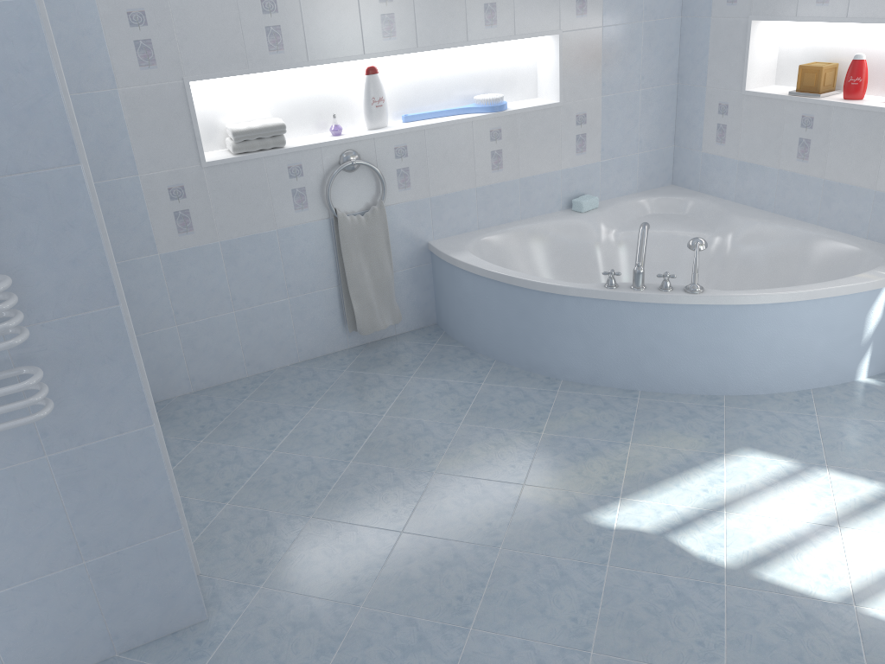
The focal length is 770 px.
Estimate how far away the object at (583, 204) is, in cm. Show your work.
Endpoints: (571, 203), (599, 203)
Actual size ≈ 14.4 cm
Size in the image = 599 − 571 = 28 px
Distance from the camera = focal length × actual size ÷ size in the image = 770 × 14.4 ÷ 28 = 396.0 cm
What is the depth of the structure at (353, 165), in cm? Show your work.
Endpoints: (354, 150), (333, 216)
Actual size ≈ 31.2 cm
Size in the image = √((354 − 333)² + (216 − 150)²) = 69 px
Distance from the camera = focal length × actual size ÷ size in the image = 770 × 31.2 ÷ 69 = 348.2 cm
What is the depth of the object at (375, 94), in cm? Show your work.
Endpoints: (371, 66), (377, 128)
Actual size ≈ 28.8 cm
Size in the image = √((377 − 371)² + (128 − 66)²) = 62 px
Distance from the camera = focal length × actual size ÷ size in the image = 770 × 28.8 ÷ 62 = 357.7 cm
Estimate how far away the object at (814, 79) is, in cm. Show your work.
Endpoints: (791, 94), (837, 63)
Actual size ≈ 25.5 cm
Size in the image = √((837 − 791)² + (94 − 63)²) = 55 px
Distance from the camera = focal length × actual size ÷ size in the image = 770 × 25.5 ÷ 55 = 357.0 cm
